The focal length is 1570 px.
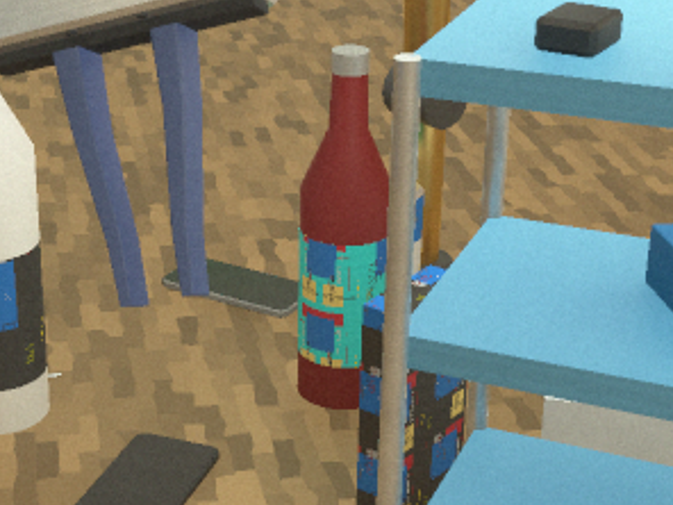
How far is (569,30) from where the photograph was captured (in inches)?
28.54

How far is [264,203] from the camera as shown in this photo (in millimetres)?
1742

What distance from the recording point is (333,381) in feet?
4.304

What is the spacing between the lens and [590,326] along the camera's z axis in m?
0.796

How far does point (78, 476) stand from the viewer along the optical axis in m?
1.212

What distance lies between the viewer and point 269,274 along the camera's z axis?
5.085ft

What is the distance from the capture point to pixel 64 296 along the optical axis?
59.44 inches

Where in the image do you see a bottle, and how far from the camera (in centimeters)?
(339,239), 126.0 centimeters
